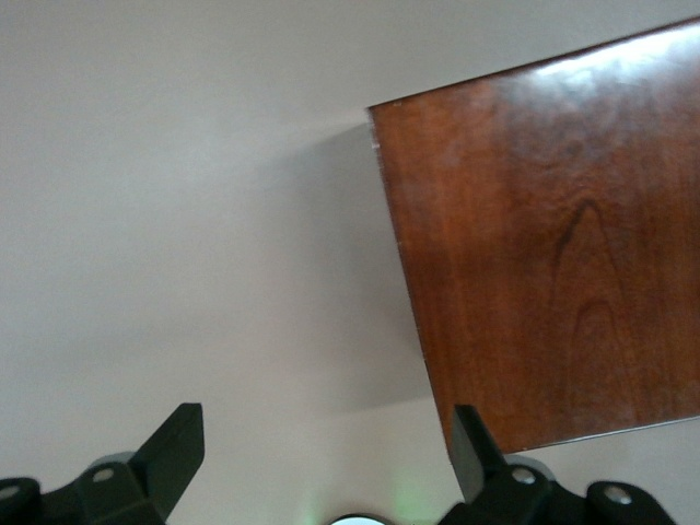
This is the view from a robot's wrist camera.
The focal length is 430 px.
(1) When you look at this picture and think about how far things are from the camera, which would you say is nearer, point (90, 26) or point (453, 392)? Return JSON.
Solution: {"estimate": "point (453, 392)"}
(2) Hey, which is nearer the camera, point (574, 502) or point (95, 138)? Return JSON.
Solution: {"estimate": "point (574, 502)"}
(3) I want to know how far point (526, 41) is from the camera. Report lengths in inches. Return JSON.
Solution: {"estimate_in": 19.9}
